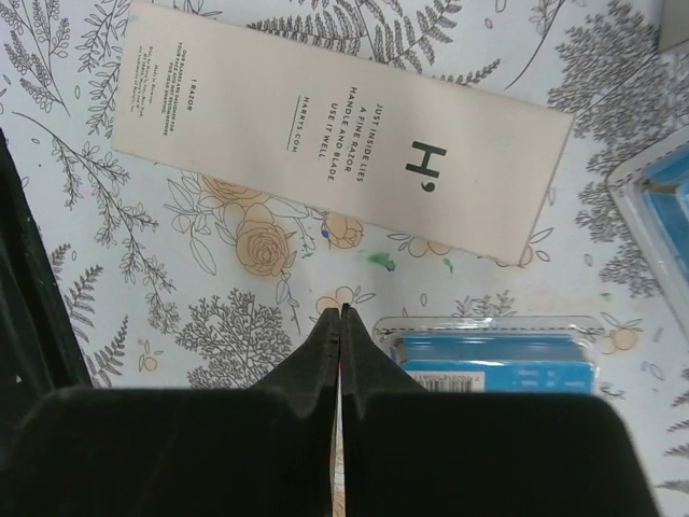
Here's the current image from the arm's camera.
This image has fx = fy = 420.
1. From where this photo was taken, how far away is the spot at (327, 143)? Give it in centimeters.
Somewhere near 18.3 centimeters.
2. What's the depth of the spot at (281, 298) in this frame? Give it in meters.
I'd say 0.206 meters.
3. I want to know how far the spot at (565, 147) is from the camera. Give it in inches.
It's 6.9 inches away.
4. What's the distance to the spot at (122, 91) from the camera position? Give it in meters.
Around 0.194 meters.
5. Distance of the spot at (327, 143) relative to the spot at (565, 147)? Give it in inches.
I'd say 3.9 inches.
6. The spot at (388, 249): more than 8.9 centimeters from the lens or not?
Yes.
